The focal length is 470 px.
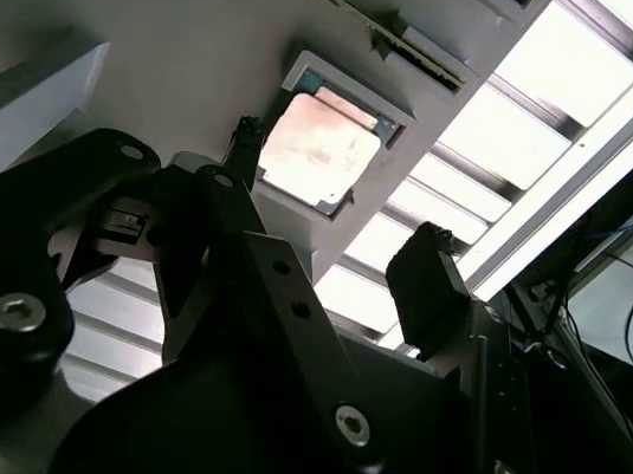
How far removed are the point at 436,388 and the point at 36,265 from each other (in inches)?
2.79

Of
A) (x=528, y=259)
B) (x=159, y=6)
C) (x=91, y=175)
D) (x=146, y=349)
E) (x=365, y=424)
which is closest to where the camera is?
(x=365, y=424)

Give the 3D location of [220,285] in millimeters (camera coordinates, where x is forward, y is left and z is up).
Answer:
(90, 18, -9)

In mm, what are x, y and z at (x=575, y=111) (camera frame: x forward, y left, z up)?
(218, -119, 58)

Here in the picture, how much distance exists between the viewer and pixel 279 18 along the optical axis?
0.602ft

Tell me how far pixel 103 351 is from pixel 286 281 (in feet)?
0.860

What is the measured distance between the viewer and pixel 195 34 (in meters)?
0.186

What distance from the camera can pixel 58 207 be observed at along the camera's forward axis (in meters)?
0.079

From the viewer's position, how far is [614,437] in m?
0.093

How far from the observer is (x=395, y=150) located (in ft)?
0.711

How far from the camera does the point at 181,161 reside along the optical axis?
0.383ft

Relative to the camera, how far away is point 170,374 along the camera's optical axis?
0.068 m

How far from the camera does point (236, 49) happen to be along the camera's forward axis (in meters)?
0.190

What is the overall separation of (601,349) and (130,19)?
1.556 metres

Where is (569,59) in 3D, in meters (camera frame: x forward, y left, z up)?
(0.203, -0.109, 0.077)

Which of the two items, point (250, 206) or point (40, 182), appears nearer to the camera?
point (40, 182)

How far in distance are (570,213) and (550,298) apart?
4.029 feet

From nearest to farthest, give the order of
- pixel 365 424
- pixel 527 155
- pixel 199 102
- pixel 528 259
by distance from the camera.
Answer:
pixel 365 424, pixel 199 102, pixel 527 155, pixel 528 259

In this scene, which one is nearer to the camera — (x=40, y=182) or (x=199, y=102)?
(x=40, y=182)

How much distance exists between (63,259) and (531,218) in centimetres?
23.2

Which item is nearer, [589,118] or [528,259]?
[589,118]

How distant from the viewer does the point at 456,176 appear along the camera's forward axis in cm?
23.5

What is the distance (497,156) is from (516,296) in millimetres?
1047
